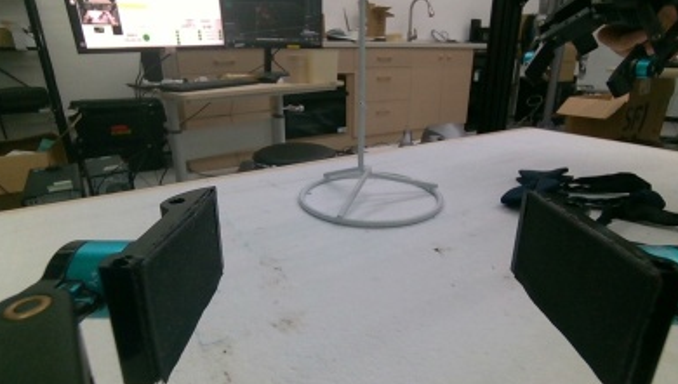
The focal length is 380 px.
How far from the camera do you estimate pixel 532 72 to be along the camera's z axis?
412 mm

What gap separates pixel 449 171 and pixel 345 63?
2550 mm

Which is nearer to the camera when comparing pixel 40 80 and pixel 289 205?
pixel 289 205

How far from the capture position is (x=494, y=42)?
1.556 m

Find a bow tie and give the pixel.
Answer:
(609,183)

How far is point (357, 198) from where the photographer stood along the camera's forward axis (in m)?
0.376

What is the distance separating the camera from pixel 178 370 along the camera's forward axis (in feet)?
0.563

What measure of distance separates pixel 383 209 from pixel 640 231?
20.5 centimetres

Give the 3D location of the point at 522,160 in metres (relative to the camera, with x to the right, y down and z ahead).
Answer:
(0.241, -0.041, 0.499)

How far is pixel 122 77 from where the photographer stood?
262.8 cm

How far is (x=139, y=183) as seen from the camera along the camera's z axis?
229.6cm

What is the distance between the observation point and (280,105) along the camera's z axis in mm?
2063

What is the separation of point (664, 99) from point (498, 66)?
1.274 meters

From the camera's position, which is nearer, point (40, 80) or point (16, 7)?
point (16, 7)

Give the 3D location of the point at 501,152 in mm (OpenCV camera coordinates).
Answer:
(229, -57, 537)

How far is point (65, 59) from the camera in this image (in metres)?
2.443

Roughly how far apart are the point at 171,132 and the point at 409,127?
2.156m
